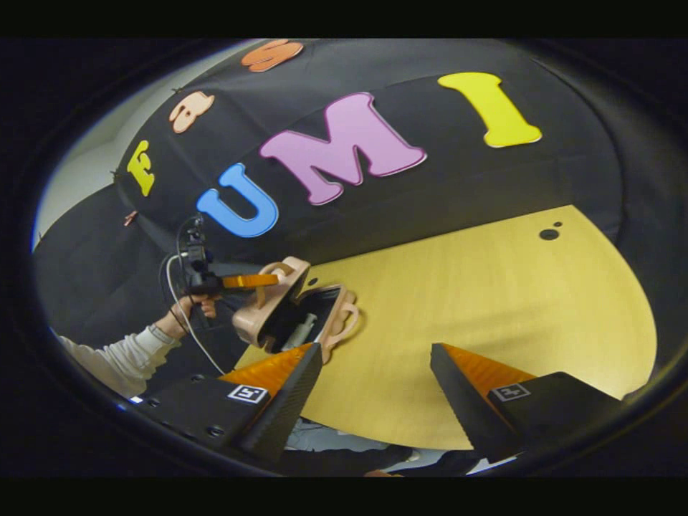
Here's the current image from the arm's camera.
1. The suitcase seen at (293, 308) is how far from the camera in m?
0.690m
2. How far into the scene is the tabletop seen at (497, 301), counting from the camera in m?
0.343m
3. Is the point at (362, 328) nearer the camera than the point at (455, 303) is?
no
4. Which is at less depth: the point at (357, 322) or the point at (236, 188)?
the point at (357, 322)
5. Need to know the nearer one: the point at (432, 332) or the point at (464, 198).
the point at (432, 332)
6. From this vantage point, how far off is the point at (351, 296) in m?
0.629m
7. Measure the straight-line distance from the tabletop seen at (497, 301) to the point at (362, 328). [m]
0.333m
